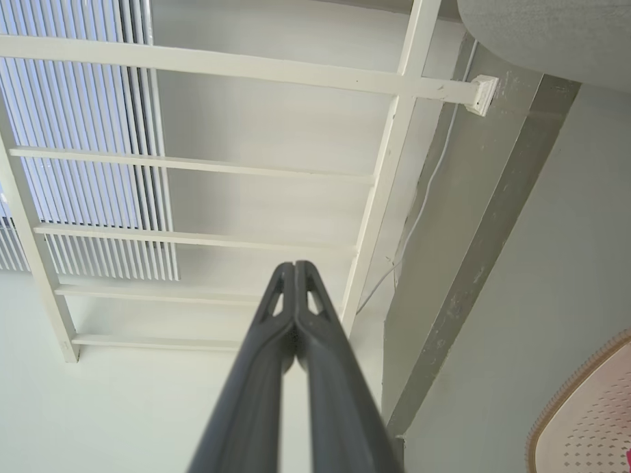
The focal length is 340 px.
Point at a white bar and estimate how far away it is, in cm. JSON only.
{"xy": [197, 165], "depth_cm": 74.0}
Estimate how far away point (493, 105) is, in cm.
64.3
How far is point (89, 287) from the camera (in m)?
1.013
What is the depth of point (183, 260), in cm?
115.0
